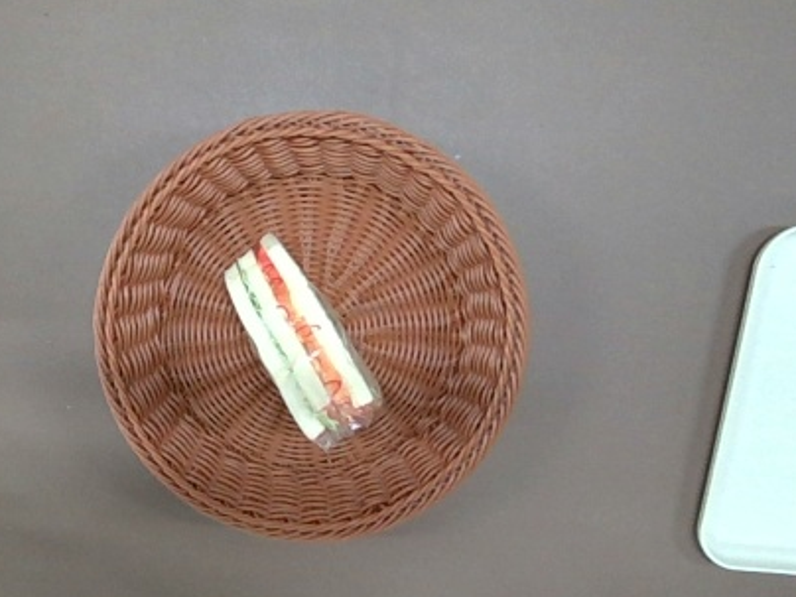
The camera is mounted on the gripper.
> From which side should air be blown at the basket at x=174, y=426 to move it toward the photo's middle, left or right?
left
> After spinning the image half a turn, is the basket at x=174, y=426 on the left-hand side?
no
